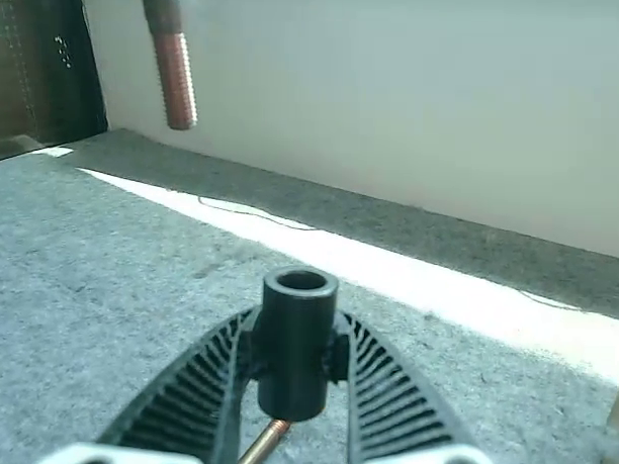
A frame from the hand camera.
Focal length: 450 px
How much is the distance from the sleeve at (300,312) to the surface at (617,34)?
approx. 38.3 centimeters
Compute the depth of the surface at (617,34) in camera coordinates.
approx. 34.9 centimeters
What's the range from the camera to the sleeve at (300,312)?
approx. 10.9 centimeters
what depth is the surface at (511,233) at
approx. 45.6 centimeters
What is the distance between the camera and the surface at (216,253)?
approx. 42.0 centimeters
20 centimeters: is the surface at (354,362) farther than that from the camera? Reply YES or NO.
NO
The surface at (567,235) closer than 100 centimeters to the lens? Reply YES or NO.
YES
